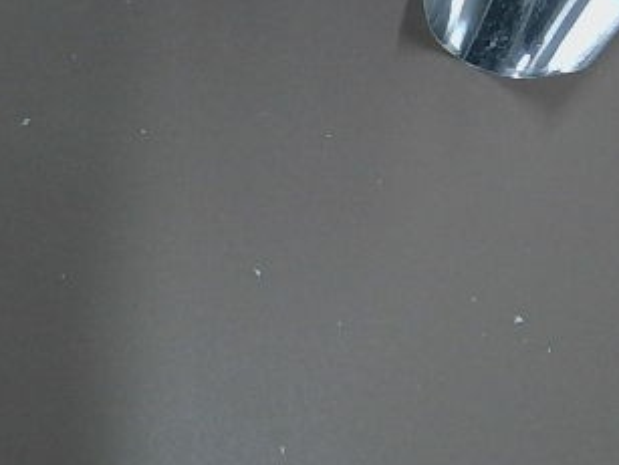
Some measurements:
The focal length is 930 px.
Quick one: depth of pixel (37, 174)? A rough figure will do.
35 centimetres
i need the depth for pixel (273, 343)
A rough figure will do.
36 centimetres
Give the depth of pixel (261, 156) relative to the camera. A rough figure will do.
35 centimetres
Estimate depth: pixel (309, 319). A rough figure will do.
36 centimetres
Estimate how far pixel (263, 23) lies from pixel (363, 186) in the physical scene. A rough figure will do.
7 centimetres
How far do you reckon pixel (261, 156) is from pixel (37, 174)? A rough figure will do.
8 centimetres
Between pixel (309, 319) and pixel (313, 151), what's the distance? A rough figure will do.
6 centimetres
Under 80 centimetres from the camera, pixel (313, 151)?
Yep
